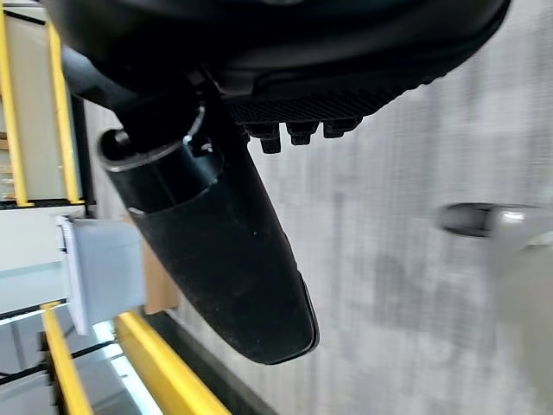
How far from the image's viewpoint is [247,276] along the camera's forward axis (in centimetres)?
7.6

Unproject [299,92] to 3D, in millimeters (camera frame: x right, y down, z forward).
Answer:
(6, -29, 61)

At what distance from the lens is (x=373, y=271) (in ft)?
2.200

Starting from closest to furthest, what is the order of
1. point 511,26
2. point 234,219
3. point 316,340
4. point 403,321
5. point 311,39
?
point 311,39 → point 234,219 → point 316,340 → point 511,26 → point 403,321

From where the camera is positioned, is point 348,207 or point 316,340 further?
point 348,207

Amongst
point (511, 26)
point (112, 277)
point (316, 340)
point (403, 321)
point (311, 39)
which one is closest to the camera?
point (311, 39)

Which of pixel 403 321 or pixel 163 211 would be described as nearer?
pixel 163 211

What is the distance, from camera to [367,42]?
4.9 centimetres

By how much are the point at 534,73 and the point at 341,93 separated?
59.9 centimetres

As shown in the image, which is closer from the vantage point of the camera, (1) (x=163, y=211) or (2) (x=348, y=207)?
(1) (x=163, y=211)

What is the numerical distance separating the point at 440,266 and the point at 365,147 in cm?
32.7

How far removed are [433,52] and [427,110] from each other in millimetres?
617

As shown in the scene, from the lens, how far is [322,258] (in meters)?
0.785

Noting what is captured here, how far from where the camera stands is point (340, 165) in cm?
72.1

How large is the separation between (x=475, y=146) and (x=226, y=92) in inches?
23.69

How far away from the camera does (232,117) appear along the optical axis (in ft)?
0.238

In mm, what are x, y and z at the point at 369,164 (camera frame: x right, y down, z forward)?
(239, -127, 659)

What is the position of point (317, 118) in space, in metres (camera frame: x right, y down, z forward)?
(0.012, -0.028, 0.075)

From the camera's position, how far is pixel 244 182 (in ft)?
0.223

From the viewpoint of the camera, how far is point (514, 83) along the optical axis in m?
0.452

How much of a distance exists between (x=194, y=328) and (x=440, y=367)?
126.8 cm

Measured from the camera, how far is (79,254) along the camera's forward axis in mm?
1190

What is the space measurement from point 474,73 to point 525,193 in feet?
0.786
